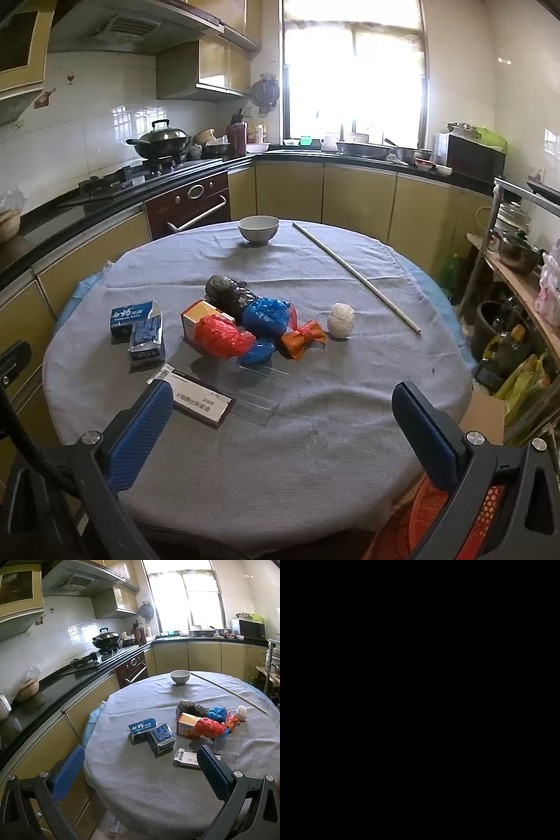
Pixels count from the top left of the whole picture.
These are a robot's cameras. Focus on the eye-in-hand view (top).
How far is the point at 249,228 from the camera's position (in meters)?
0.677

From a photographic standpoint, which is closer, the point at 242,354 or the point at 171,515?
the point at 171,515

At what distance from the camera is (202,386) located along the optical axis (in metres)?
0.318

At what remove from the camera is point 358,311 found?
47.3 centimetres

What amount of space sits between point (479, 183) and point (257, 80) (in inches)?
69.87

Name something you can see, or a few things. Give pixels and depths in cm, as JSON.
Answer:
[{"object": "flat white card box", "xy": [201, 403], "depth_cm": 29.4}]

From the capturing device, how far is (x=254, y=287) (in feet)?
1.791

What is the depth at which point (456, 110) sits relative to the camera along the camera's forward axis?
134.9 centimetres

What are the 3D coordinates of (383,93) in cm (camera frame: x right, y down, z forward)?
(78.1, -146.3, 155.9)

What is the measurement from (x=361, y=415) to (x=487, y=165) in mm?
1786

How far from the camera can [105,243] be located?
2.072 feet

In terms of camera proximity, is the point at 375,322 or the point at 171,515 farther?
the point at 375,322

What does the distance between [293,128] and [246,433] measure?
7.215 feet

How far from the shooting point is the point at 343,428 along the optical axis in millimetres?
277

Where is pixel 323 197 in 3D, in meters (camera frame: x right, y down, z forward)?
(0.260, -0.500, 1.525)

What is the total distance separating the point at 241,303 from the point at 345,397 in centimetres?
22.2

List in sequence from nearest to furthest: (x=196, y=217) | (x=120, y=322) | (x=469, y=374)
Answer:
(x=469, y=374) < (x=120, y=322) < (x=196, y=217)

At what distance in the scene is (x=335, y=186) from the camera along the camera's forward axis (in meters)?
1.479
